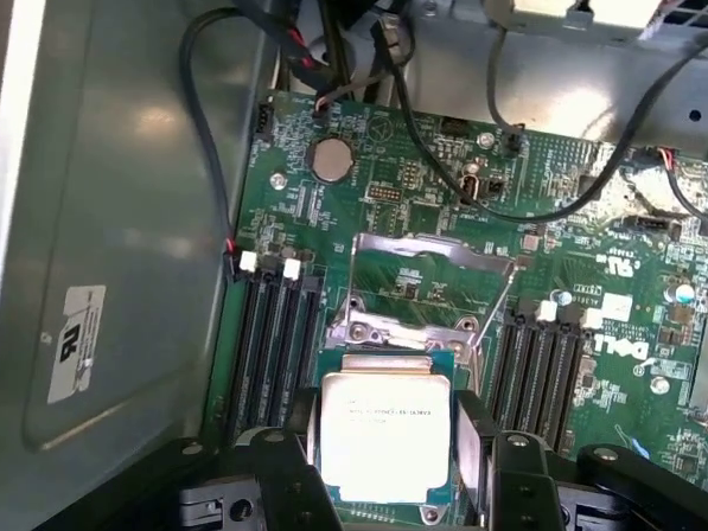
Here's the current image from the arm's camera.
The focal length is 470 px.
How far does point [19, 202] lie from the point of view of this shot?
Answer: The depth is 8.2 cm.
How far does the cpu seen at [387, 437] lie from the point of view of this shot?
Answer: The depth is 13.7 cm.
How far does the motherboard seen at [362, 183] lie from the point of view of this shot?
Answer: The depth is 22.9 cm.
How far does the thin lever seen at [492, 313] lie from the point of view of this shot?
Answer: The depth is 21.8 cm.
How far does point [163, 417] lie from the point of view of this shot?
Answer: The depth is 19.2 cm.
